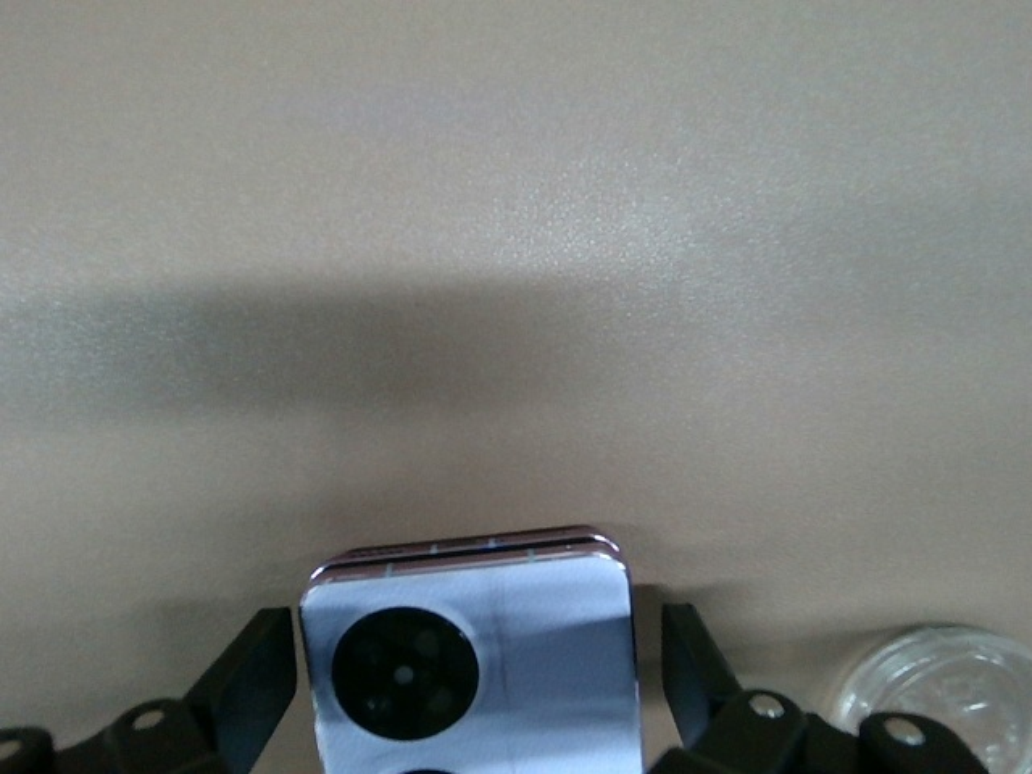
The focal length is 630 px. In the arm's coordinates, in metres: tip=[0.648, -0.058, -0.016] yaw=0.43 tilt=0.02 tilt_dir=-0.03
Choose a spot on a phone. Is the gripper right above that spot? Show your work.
Phone: at (471, 653)
Going straight down, the gripper lands at: (478, 616)
Offset right in the image ≈ -0.001 m
Offset up in the image ≈ 0.005 m (measured in the arm's xy plane; from this camera angle, the point appears below the landing spot)
Image right, in the arm's axes = (cos(yaw), sin(yaw)) = (cos(0.43), sin(0.43)) = (0.909, 0.417)
Image up, in the arm's axes = (-sin(yaw), cos(yaw)) = (-0.417, 0.909)
Move = offset right × image right + offset up × image up = -0.001 × (0.909, 0.417) + 0.005 × (-0.417, 0.909) = (-0.003, 0.004) m
Goal = tip + move = (0.648, -0.058) + (-0.003, 0.004) = (0.645, -0.054) m
Distance to move = √((-0.003)² + 0.004²) = 0.005 m
Lined up (within 0.02 m)? 0.005 < 0.02, so yes
